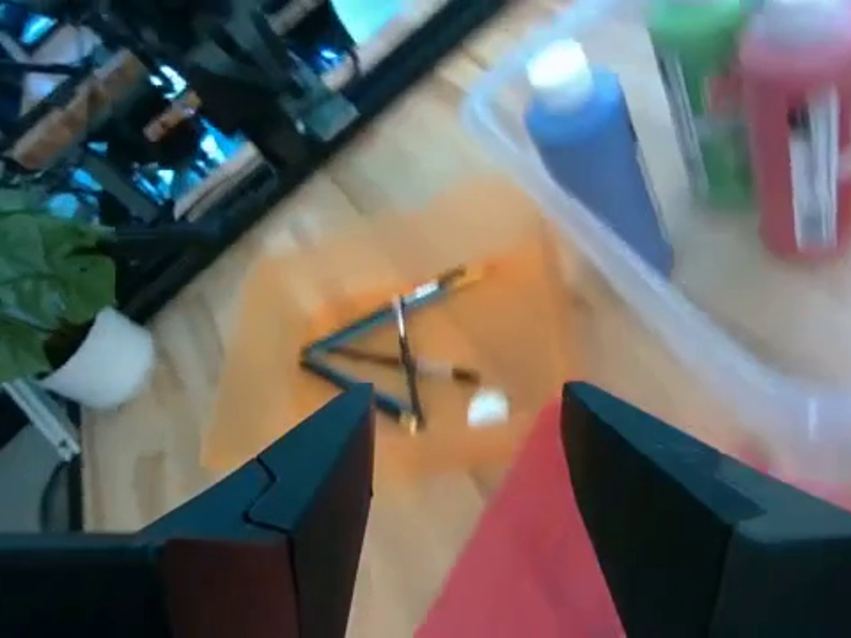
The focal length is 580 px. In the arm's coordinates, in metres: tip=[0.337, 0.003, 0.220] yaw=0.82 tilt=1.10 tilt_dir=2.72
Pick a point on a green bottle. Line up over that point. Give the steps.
Green bottle: pixel (713, 133)
Where the gripper would land: (713, 608)
Gap right in the image ≈ 0.076 m
Gap up in the image ≈ 0.229 m
Image right, in the arm's axes = (cos(yaw), sin(yaw)) = (cos(0.82), sin(0.82)) = (0.682, 0.731)
Image up, in the arm's axes = (-sin(yaw), cos(yaw)) = (-0.731, 0.682)
Move = gap right · image right + gap up · image up = 0.076 · (0.682, 0.731) + 0.229 · (-0.731, 0.682) = (-0.116, 0.212) m
Goal = tip + move = (0.337, 0.003) + (-0.116, 0.212) = (0.221, 0.215) m
Distance to move = √((-0.116)² + 0.212²) = 0.242 m
Lined up to begin with (within 0.02 m)? 0.242 ≥ 0.02, so no
